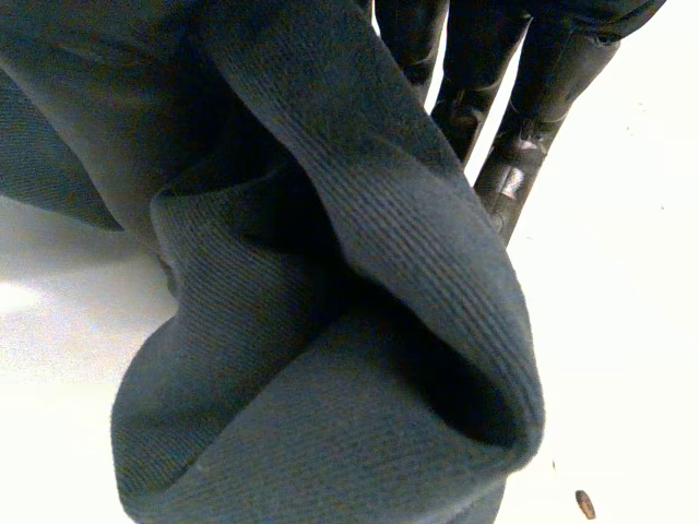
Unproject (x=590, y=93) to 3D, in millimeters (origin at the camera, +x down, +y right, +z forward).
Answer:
(-193, 285, 497)

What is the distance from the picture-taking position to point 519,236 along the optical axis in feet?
1.822

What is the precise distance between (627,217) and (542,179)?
104 millimetres

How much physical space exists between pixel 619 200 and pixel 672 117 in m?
0.100

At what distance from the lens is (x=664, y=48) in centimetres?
46.2

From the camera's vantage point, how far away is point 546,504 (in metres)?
0.223

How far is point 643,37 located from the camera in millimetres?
467

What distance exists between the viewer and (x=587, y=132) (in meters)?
0.503

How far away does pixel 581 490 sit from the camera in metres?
0.252

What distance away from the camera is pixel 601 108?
0.494 metres

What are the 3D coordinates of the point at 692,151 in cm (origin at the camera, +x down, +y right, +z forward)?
(-11.7, 37.8, 46.4)

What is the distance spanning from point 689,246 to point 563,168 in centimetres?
16.0

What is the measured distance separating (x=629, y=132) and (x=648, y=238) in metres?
0.123

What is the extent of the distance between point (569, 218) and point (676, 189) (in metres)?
0.110

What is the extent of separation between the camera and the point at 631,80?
477 millimetres

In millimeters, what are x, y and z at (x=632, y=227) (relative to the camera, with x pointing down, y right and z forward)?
(-36, 335, 497)

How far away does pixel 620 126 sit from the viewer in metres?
0.488

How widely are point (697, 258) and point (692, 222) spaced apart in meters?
0.041
